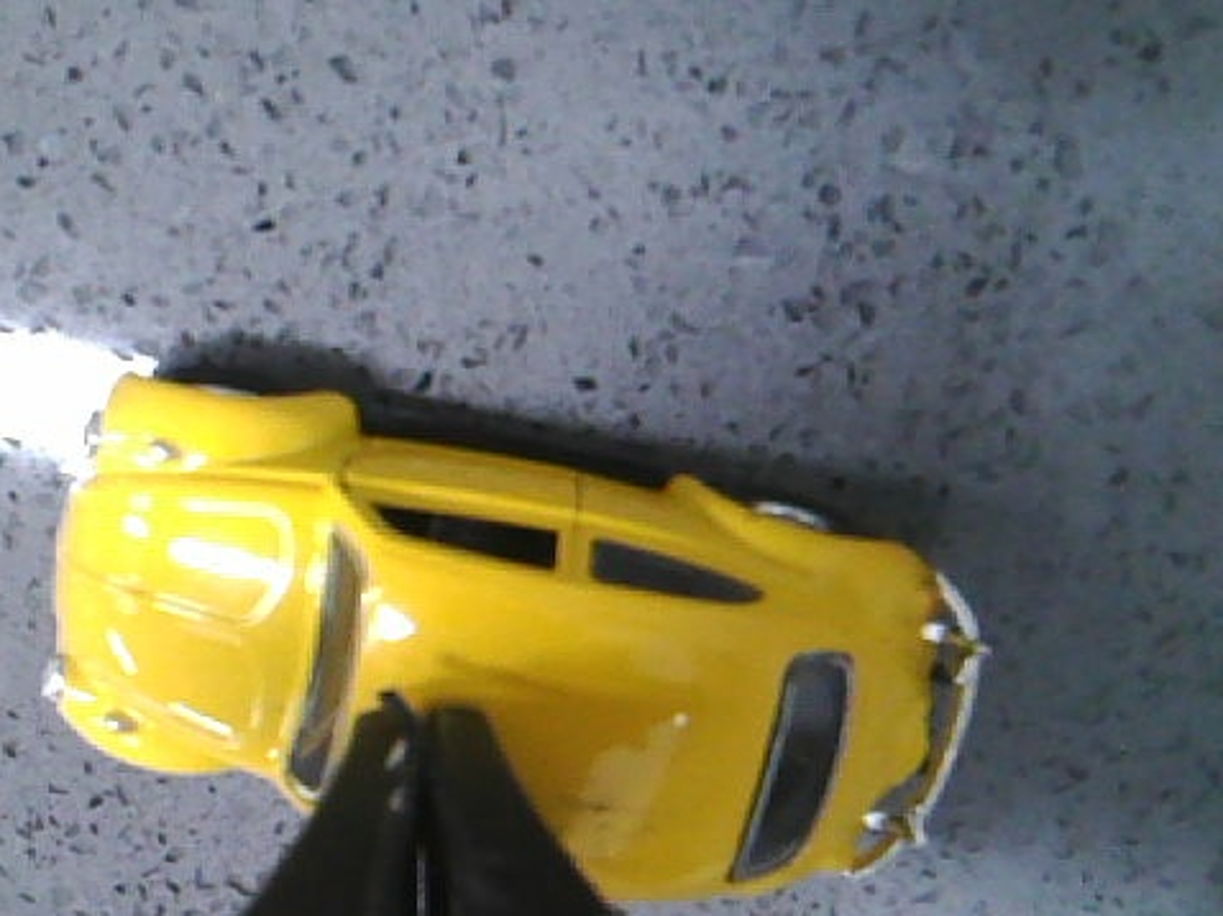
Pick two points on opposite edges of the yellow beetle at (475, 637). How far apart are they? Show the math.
Physical size ≈ 10.3 cm
Opposite edges: (65, 524), (947, 769)
Size in the image = √((947 - 65)² + (769 - 524)²) = 915 px
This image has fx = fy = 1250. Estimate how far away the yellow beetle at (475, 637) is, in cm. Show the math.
Depth = focal length · physical size / size in the image = 1250 · 10.3 / 915 = 14.1 cm
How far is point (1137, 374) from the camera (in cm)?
14.9
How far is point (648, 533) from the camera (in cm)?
13.1
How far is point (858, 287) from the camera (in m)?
0.149
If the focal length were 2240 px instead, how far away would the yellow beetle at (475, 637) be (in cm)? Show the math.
Depth = focal length · physical size / size in the image = 2240 · 10.3 / 915 = 25.2 cm
